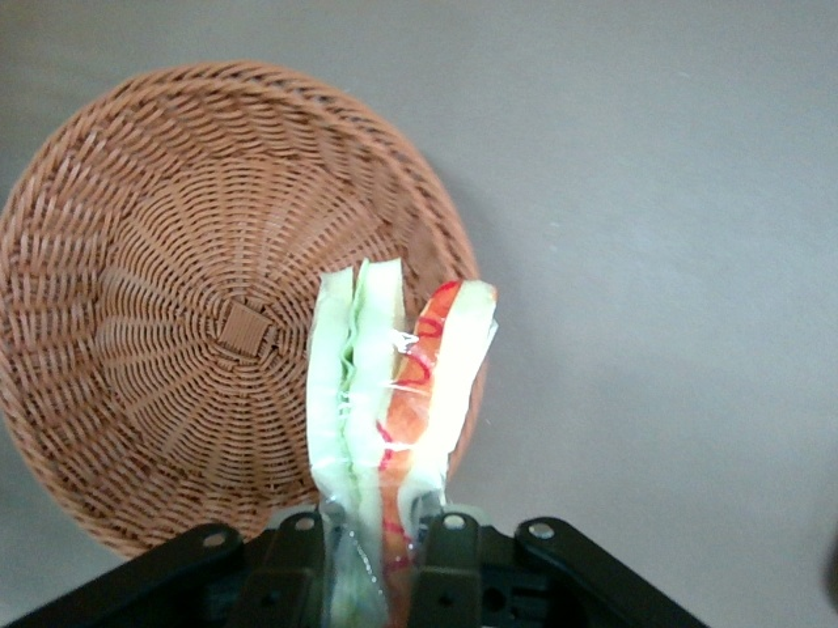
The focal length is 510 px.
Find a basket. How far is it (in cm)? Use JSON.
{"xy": [172, 314], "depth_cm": 32.0}
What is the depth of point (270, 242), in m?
0.31
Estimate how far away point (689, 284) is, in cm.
29.8
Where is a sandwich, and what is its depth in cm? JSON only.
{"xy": [393, 393], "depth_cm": 13.7}
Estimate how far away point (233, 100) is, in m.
0.27
